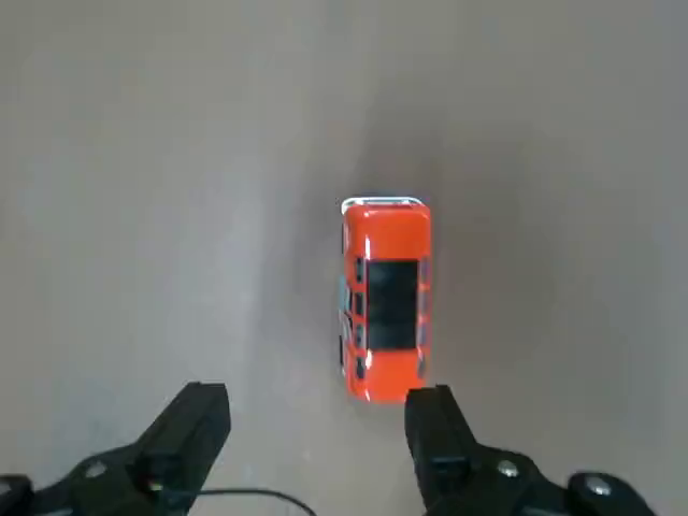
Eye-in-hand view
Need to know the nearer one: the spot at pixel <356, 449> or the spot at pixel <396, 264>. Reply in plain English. Looking at the spot at pixel <356, 449> and the spot at pixel <396, 264>, the camera sits closer to the spot at pixel <396, 264>.
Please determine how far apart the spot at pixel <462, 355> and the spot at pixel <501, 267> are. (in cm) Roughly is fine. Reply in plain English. distance from the spot at pixel <462, 355> to the spot at pixel <501, 267> is roughly 7 centimeters
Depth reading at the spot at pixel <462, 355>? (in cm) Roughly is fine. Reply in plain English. In this image, the depth of the spot at pixel <462, 355> is roughly 29 centimeters.
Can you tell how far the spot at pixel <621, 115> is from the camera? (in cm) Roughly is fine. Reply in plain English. The camera sees the spot at pixel <621, 115> at a depth of 27 centimeters.
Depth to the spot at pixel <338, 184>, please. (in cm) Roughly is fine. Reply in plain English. The picture puts the spot at pixel <338, 184> at a depth of 27 centimeters.
